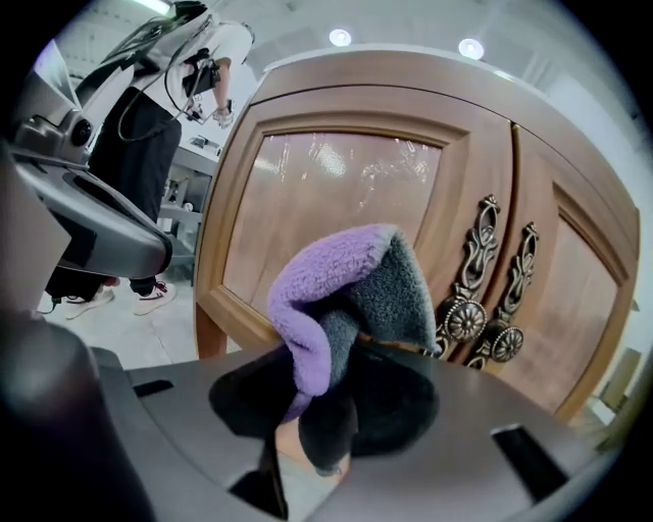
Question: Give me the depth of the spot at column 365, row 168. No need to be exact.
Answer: 10 cm

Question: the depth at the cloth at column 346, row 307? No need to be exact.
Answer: 9 cm

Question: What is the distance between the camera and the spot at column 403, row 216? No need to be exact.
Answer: 9 cm

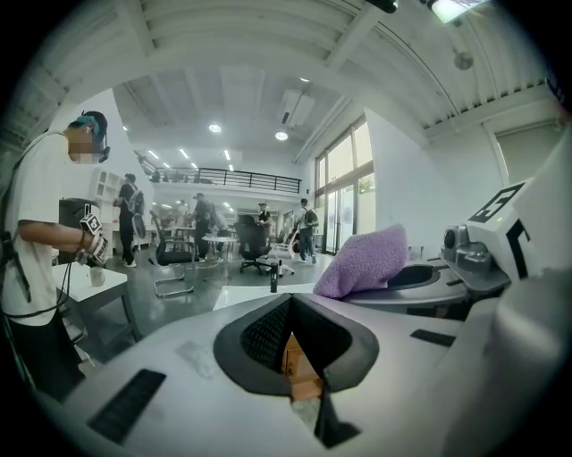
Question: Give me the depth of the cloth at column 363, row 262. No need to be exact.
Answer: 9 cm

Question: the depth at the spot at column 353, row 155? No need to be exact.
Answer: 346 cm

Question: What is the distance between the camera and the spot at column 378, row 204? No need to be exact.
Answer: 241 cm

